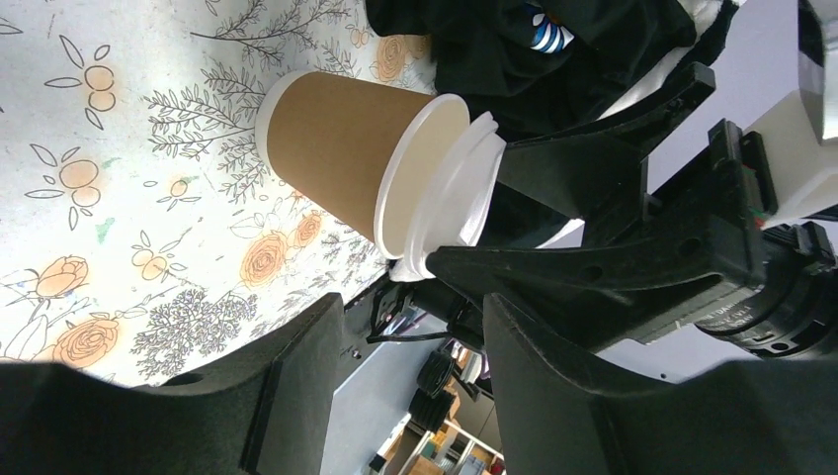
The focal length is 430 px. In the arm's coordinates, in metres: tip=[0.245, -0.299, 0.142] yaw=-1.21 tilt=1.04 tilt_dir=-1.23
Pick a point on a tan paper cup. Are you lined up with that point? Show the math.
Tan paper cup: at (356, 138)
Going straight down, the gripper lands at: (167, 169)
Offset right in the image ~ 0.055 m
Offset up in the image ~ 0.007 m
Image right, in the arm's axes = (cos(yaw), sin(yaw)) = (cos(-1.21), sin(-1.21)) = (0.353, -0.936)
Image up, in the arm's axes = (-sin(yaw), cos(yaw)) = (0.936, 0.353)
Move = offset right * image right + offset up * image up = 0.055 * (0.353, -0.936) + 0.007 * (0.936, 0.353) = (0.026, -0.049) m
Goal = tip + move = (0.245, -0.299) + (0.026, -0.049) = (0.271, -0.348) m
Length of the move = sqrt(0.026**2 + (-0.049)**2) = 0.055 m
Lined up (within 0.02 m)? 0.055 >= 0.02, so no
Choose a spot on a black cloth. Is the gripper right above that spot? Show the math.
Black cloth: at (545, 93)
Going straight down, the gripper lands at: (167, 169)
Offset right in the image ~ 0.263 m
Offset up in the image ~ -0.069 m (measured parallel to the ground, though from here the point appears above the landing spot)
Image right, in the arm's axes = (cos(yaw), sin(yaw)) = (cos(-1.21), sin(-1.21)) = (0.353, -0.936)
Image up, in the arm's axes = (-sin(yaw), cos(yaw)) = (0.936, 0.353)
Move = offset right * image right + offset up * image up = 0.263 * (0.353, -0.936) + (-0.069) * (0.936, 0.353) = (0.028, -0.271) m
Goal = tip + move = (0.245, -0.299) + (0.028, -0.271) = (0.273, -0.570) m
Length of the move = sqrt(0.028**2 + (-0.271)**2) = 0.272 m
Lined up (within 0.02 m)? 0.272 >= 0.02, so no
